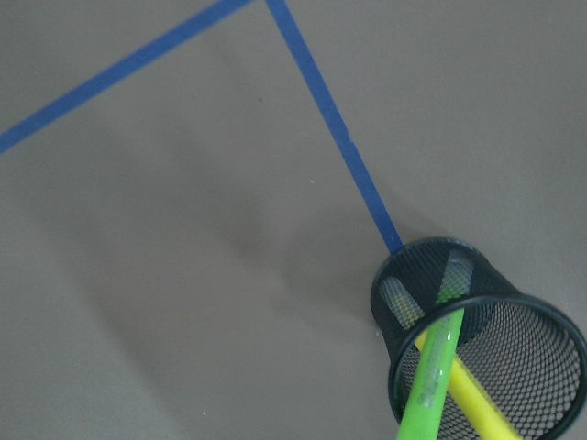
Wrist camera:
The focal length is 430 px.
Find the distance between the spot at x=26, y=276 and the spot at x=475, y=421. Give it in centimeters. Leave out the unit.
29.5
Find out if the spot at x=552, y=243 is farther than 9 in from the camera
Yes
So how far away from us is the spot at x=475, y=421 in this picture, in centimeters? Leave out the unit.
19.2
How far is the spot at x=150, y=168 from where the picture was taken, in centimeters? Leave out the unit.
27.4
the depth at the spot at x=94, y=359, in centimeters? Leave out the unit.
31.2
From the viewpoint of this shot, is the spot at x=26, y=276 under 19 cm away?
No
